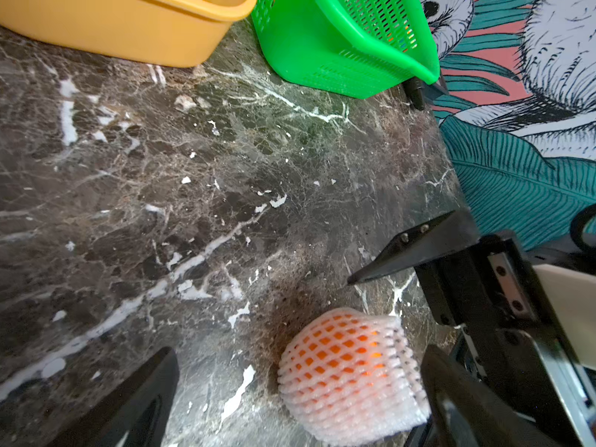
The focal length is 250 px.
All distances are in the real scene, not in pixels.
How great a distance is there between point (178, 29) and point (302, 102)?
15.4 centimetres

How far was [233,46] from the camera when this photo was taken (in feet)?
0.761

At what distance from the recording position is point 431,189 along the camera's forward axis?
0.469 metres

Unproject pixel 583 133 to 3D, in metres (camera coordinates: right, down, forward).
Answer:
(0.563, -0.166, 0.492)

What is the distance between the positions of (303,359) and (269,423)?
1.96 inches

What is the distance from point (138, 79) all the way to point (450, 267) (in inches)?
9.39

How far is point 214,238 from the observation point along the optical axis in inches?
6.90

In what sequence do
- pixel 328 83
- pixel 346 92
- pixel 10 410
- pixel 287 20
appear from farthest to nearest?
pixel 346 92
pixel 328 83
pixel 287 20
pixel 10 410

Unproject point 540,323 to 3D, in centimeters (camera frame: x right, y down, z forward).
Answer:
(12.2, 4.7, 12.8)

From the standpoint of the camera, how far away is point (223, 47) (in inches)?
8.80

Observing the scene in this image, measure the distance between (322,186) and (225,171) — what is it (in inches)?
4.27

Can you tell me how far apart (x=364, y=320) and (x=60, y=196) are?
0.182 metres

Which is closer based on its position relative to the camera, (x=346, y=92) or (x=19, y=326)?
(x=19, y=326)

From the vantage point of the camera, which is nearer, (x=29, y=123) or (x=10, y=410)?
(x=10, y=410)

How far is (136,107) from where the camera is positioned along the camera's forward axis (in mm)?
162

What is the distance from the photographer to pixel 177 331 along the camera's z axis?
0.148 m

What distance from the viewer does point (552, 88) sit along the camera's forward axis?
508 mm

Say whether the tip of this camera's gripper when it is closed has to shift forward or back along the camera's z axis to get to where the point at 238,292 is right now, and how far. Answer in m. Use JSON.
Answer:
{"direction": "forward", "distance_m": 0.081}

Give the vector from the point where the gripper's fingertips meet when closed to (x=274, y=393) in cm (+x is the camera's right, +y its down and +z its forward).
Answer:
(-1.6, 6.3, 8.0)

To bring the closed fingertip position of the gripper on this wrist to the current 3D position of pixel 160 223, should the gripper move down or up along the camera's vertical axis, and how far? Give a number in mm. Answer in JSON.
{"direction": "up", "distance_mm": 48}

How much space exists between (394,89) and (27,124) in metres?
0.515

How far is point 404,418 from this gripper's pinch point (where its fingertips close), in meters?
0.092

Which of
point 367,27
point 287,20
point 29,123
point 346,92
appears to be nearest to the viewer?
point 29,123

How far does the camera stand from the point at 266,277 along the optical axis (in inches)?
7.68

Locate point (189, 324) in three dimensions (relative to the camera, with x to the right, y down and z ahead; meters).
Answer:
(-0.066, 0.057, 0.153)

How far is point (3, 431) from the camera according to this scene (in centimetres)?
10.1
